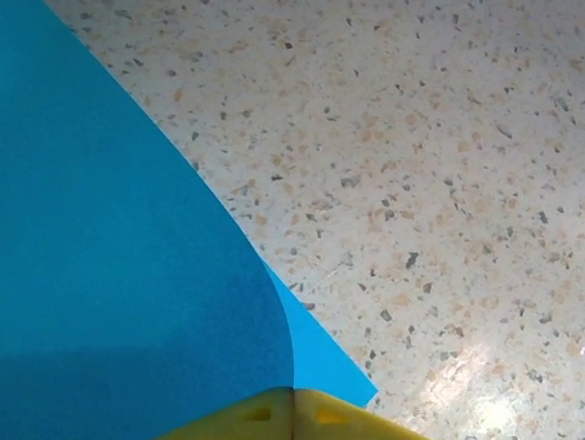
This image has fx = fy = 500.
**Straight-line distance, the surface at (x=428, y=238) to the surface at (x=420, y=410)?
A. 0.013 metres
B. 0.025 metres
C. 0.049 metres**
C

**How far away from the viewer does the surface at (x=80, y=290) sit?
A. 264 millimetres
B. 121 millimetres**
B

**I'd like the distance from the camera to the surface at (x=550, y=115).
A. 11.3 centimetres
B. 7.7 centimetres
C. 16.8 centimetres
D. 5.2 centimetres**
C

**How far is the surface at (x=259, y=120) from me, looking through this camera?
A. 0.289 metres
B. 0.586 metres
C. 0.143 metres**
C

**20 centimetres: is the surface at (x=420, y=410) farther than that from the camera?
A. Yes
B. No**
B

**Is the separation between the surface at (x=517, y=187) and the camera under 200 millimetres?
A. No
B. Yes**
B

